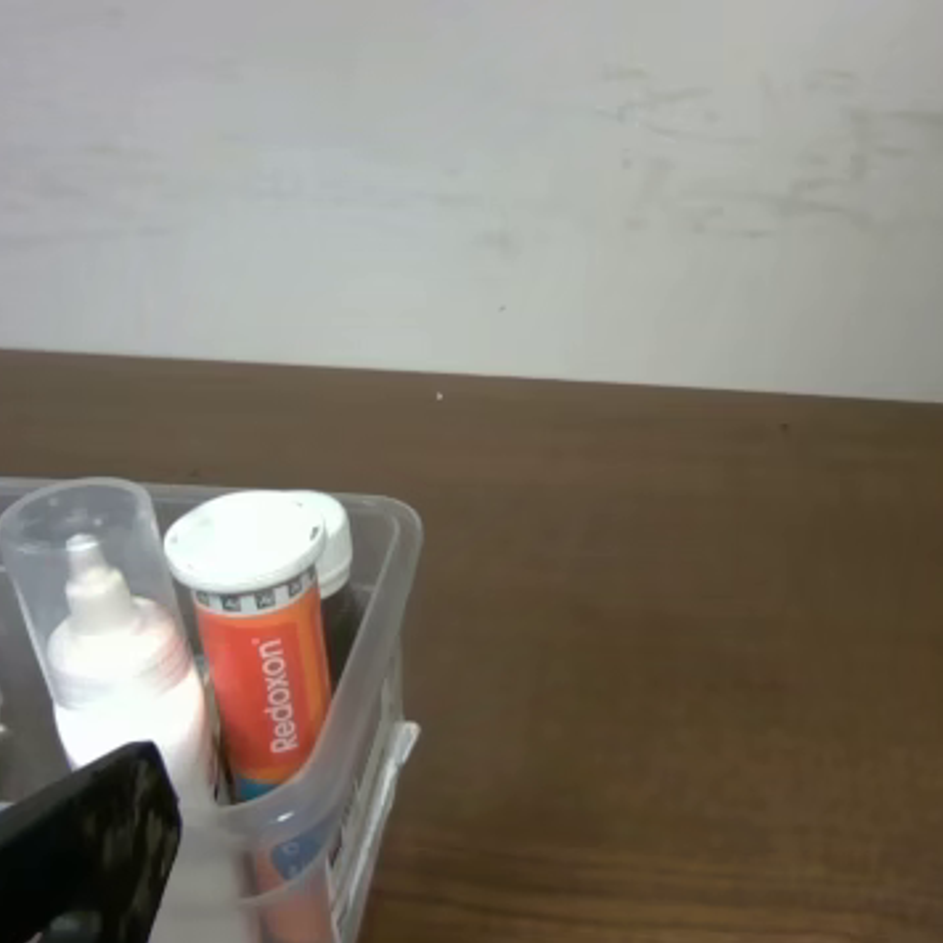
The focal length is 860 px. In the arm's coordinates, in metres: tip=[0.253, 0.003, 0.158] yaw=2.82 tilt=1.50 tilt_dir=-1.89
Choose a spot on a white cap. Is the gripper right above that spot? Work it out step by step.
White cap: pixel (245, 541)
Going straight down, the gripper lands: below the picture
Offset right in the picture ≈ -0.076 m
Offset up in the picture ≈ 0.093 m
Picture right, in the arm's axes = (cos(yaw), sin(yaw)) = (cos(2.82), sin(2.82)) = (-0.949, 0.316)
Picture up, in the arm's axes = (-sin(yaw), cos(yaw)) = (-0.316, -0.949)
Move = offset right · picture right + offset up · picture up = -0.076 · (-0.949, 0.316) + 0.093 · (-0.316, -0.949) = (0.043, -0.112) m
New position = tip + move = (0.253, 0.003) + (0.043, -0.112) = (0.296, -0.109) m
Distance to move = √(0.043² + (-0.112)²) = 0.120 m
Lined up (within 0.02 m)? 0.120 ≥ 0.02, so no
